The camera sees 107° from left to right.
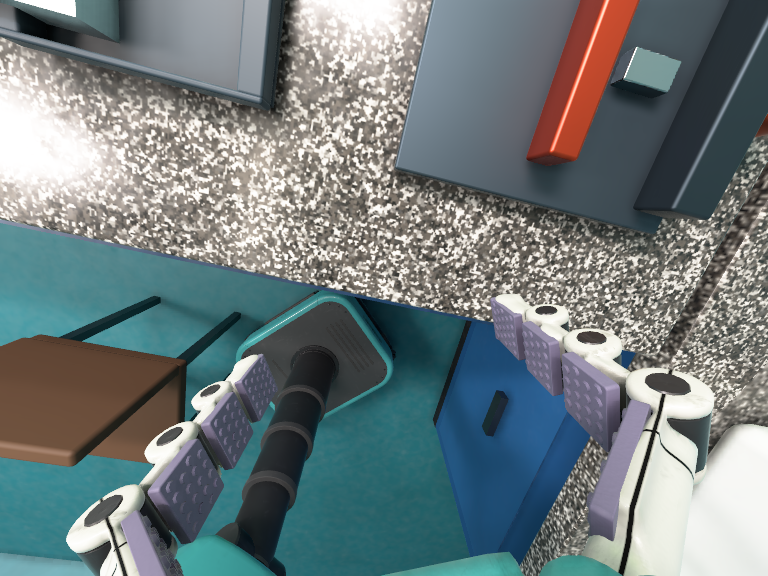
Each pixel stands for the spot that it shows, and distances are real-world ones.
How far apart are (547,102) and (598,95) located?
46 mm

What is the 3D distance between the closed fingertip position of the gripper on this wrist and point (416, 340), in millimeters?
1299

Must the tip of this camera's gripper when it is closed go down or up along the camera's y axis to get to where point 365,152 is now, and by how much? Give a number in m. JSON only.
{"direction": "up", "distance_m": 0.184}

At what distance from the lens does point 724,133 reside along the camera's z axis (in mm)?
264

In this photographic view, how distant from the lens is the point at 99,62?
0.879ft

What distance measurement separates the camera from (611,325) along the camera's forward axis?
403 millimetres

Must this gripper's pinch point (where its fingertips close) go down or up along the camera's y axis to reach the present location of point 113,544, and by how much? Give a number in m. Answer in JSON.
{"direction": "down", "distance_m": 0.029}

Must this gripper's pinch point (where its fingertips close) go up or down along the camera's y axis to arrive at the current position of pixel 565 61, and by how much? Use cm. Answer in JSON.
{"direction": "up", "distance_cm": 24.3}

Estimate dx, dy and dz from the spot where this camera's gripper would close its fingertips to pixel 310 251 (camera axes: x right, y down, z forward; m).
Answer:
(-0.090, -0.075, 0.213)

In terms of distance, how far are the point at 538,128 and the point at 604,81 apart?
0.191ft

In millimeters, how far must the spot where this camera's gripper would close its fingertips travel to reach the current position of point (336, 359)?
1060

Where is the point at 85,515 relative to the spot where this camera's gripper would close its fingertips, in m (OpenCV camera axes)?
(-0.075, 0.030, -0.073)

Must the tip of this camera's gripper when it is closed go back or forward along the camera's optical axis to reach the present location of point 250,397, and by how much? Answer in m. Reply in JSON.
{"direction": "back", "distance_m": 0.020}

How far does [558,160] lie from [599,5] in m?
0.12

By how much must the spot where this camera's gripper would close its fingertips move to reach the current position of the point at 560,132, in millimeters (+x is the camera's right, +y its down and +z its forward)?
(163, -171, 114)

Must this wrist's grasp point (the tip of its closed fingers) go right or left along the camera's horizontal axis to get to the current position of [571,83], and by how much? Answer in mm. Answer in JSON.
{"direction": "right", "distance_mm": 168}

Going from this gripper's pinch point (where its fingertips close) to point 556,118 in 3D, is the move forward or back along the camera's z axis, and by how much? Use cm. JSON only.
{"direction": "forward", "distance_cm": 11.9}

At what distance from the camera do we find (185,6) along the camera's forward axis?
27.5cm

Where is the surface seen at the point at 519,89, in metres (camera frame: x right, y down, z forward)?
(0.138, -0.202, 0.292)

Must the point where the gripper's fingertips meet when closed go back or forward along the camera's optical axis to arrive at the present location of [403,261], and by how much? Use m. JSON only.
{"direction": "forward", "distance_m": 0.221}
